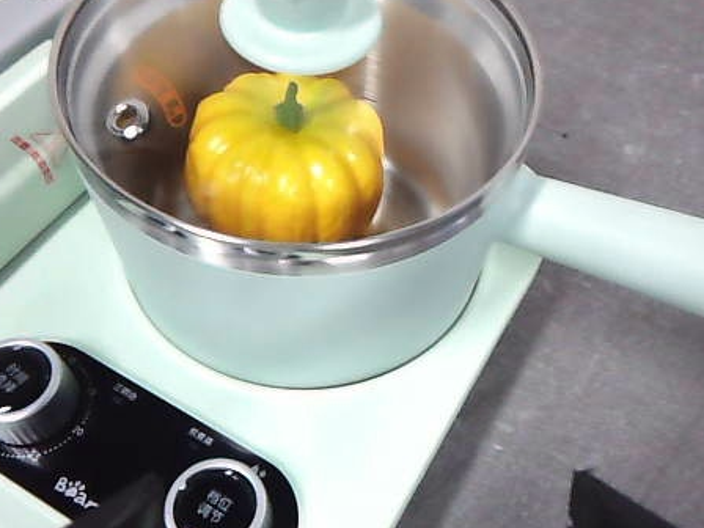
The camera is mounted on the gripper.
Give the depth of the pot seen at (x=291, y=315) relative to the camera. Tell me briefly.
Looks like 22.6 cm.
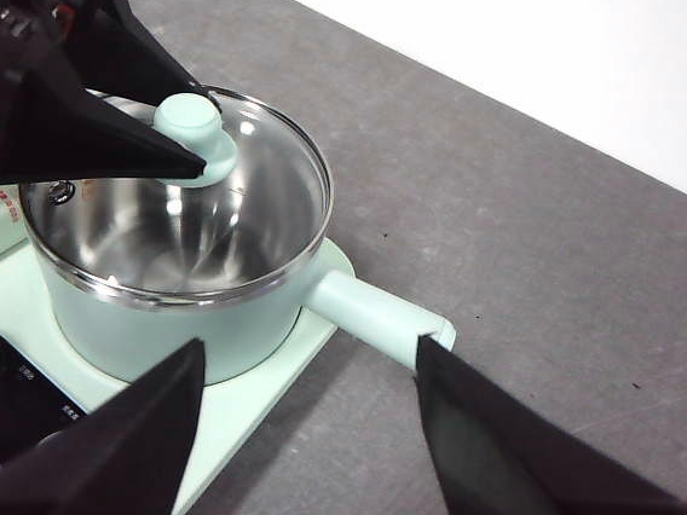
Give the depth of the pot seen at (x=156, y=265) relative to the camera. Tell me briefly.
Looks like 28.5 cm.
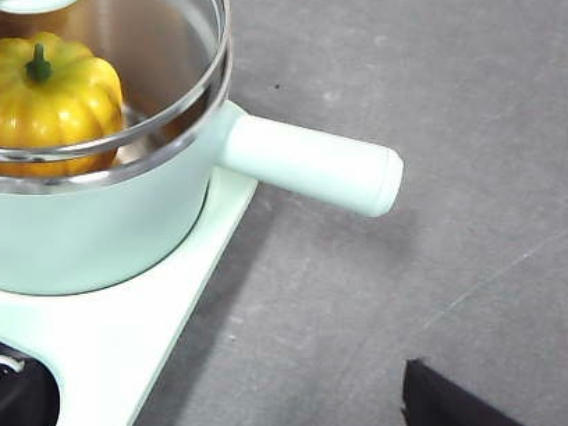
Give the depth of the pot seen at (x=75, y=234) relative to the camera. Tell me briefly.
Looks like 25.0 cm.
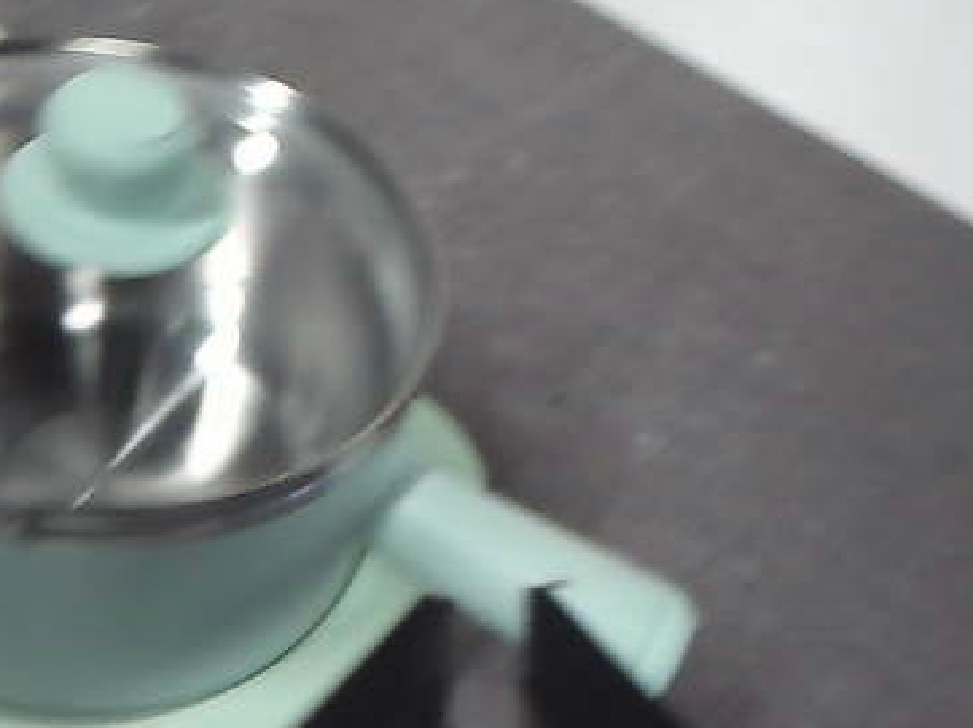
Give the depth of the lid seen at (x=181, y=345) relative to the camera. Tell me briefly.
Looks like 31.0 cm.
